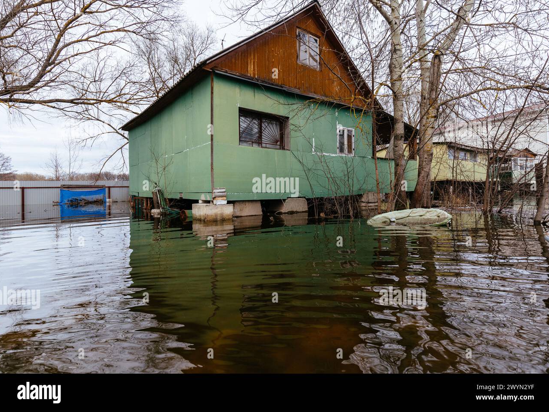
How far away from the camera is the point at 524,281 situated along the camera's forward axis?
3.17 m

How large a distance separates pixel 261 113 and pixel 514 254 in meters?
9.11

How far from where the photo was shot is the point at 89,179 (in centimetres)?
4094

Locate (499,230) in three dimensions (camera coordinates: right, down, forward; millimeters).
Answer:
(5380, 580, 7004)

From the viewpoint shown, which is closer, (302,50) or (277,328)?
(277,328)

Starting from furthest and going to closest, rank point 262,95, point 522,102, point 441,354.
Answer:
point 262,95 > point 522,102 > point 441,354

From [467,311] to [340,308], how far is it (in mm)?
1038

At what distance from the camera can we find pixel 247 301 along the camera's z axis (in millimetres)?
2778

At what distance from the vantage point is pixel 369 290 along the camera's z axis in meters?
2.97

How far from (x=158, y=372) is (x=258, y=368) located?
1.92 feet

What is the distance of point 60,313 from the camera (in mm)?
2634

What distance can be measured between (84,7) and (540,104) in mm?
15154

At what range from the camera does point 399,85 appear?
9446 millimetres

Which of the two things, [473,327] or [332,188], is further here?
[332,188]

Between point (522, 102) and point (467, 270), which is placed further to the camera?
point (522, 102)

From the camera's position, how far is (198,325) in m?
2.29

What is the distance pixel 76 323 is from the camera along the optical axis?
2397 millimetres

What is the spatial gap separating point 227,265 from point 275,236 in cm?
256

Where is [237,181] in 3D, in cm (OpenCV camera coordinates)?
(-127, -85, 1021)

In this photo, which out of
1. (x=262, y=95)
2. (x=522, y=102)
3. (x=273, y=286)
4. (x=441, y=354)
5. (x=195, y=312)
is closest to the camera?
(x=441, y=354)

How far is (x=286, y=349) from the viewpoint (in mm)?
1928

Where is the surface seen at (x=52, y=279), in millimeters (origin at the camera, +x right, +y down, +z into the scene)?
(-2776, 911, 3682)

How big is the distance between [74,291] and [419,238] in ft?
19.1
